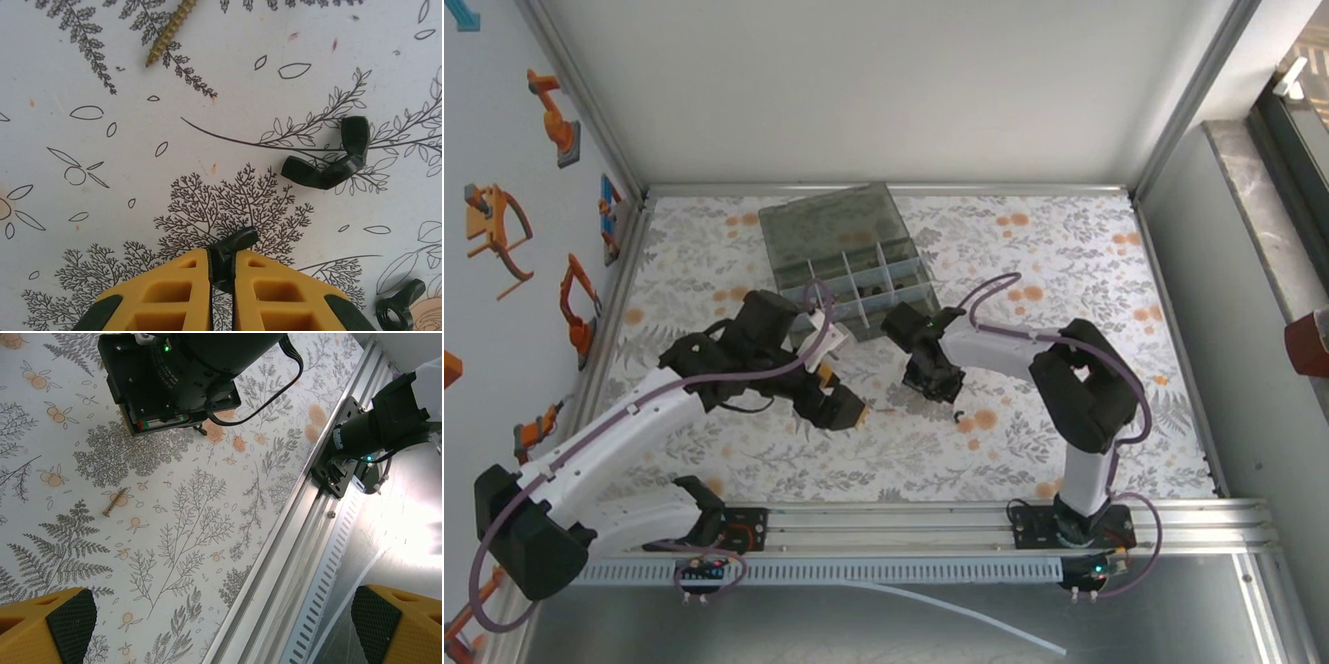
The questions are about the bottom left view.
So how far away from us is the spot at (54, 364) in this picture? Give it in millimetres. 262 millimetres
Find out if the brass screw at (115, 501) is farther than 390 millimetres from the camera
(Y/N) N
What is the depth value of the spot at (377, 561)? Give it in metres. 0.438 metres
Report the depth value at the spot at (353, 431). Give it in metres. 0.404 metres
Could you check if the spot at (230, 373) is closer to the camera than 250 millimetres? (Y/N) Y
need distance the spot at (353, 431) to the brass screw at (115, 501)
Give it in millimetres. 349 millimetres
